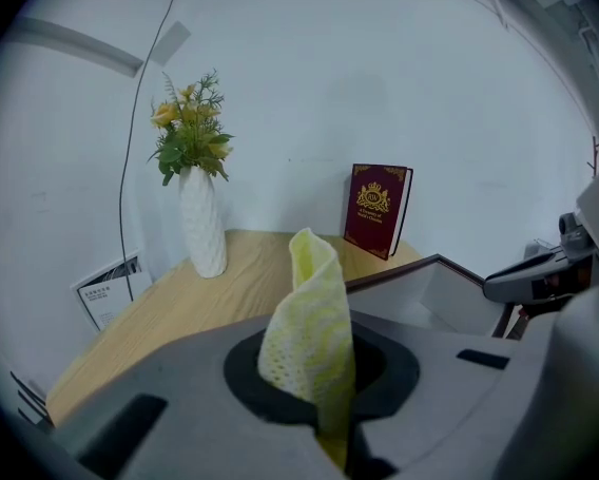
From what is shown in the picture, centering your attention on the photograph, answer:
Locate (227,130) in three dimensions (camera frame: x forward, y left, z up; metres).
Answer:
(0.430, 0.242, 0.350)

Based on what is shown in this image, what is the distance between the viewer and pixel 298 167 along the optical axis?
44.5cm

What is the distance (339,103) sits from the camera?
36.2 cm

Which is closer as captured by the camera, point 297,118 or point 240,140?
point 297,118

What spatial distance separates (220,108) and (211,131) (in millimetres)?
364

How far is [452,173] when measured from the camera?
1.194 ft

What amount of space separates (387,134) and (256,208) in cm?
46.8

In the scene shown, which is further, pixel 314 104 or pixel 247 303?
pixel 314 104

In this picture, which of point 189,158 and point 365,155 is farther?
point 365,155

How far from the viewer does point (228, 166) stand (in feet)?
1.539

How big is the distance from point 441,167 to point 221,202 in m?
0.743

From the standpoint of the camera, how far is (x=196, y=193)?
22.6cm

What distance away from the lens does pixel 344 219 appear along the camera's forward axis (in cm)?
48.0

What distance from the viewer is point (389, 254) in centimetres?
35.4

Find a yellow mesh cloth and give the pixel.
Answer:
[312, 324]

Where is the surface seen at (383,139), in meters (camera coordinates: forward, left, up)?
(0.378, -0.244, 0.295)

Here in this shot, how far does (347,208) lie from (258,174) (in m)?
0.295

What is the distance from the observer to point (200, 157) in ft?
0.698
